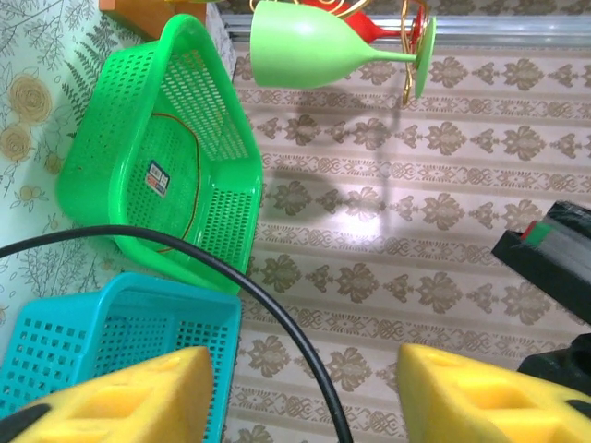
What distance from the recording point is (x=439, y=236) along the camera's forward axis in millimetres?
622

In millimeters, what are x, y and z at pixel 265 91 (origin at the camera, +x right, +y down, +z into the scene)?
(-68, -268, 745)

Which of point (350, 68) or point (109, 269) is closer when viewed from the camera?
point (350, 68)

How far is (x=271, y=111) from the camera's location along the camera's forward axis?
73.2 cm

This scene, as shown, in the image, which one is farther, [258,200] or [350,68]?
[258,200]

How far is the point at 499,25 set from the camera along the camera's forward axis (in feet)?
2.188

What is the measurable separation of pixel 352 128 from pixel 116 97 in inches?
17.87

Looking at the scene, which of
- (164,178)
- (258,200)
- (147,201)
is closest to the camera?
(147,201)

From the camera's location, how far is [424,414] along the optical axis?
69 millimetres

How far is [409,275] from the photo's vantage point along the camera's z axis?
24.13 inches

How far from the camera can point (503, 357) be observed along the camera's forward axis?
0.560 m

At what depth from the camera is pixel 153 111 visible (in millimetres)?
470

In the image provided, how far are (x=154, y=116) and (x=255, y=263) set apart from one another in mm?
301

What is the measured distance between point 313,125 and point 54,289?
51.8 cm

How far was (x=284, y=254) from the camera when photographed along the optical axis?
2.140ft

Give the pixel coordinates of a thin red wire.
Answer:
(199, 164)

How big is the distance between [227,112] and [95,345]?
36.1 centimetres

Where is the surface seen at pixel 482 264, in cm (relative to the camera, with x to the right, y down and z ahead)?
(30.9, 7.2, 60.0)

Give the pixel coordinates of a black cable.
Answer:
(235, 277)
